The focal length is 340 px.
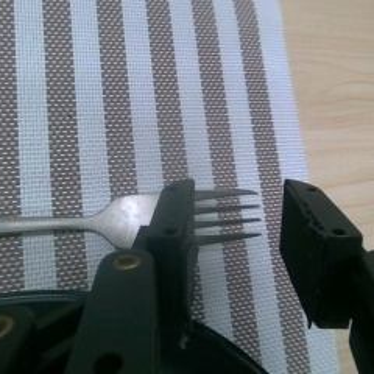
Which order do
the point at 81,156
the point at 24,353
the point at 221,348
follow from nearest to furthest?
the point at 24,353, the point at 221,348, the point at 81,156

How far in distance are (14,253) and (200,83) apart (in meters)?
0.107

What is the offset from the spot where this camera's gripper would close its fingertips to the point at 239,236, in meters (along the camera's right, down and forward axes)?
(0.008, 0.015, 0.039)

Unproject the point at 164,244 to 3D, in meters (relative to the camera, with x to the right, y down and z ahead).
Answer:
(-0.005, 0.012, 0.074)

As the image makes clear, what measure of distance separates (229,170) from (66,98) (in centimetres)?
7.8

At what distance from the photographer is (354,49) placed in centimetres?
18.5

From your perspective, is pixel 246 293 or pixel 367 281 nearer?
pixel 367 281

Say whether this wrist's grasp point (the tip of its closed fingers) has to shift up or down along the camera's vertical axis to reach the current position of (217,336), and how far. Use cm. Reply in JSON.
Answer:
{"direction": "down", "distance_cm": 3.9}

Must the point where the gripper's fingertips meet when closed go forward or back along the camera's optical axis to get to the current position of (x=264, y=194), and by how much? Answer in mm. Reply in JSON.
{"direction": "forward", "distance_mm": 45}

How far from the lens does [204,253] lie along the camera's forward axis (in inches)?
5.78

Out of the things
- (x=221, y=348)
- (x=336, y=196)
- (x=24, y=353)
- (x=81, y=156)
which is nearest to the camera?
(x=24, y=353)

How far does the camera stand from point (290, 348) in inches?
5.81

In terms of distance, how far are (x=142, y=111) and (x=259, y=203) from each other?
2.67 inches

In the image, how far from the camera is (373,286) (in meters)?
0.063

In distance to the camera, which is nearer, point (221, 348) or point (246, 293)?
point (221, 348)

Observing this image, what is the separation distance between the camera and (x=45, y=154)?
0.461 feet

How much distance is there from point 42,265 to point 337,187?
139 millimetres

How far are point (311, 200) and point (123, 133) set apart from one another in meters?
0.090

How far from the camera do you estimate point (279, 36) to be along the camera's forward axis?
175 millimetres

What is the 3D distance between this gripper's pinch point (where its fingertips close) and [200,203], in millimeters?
39

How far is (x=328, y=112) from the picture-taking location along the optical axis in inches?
6.84

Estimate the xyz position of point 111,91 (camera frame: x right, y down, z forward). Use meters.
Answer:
(-0.033, -0.042, 0.151)

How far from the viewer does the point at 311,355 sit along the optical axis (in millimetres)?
149

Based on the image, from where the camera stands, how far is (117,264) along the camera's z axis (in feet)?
0.228

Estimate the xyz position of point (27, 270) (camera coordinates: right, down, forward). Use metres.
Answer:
(-0.061, 0.032, 0.132)

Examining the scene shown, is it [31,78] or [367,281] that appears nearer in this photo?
[367,281]

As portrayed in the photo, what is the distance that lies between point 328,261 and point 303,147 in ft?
0.340
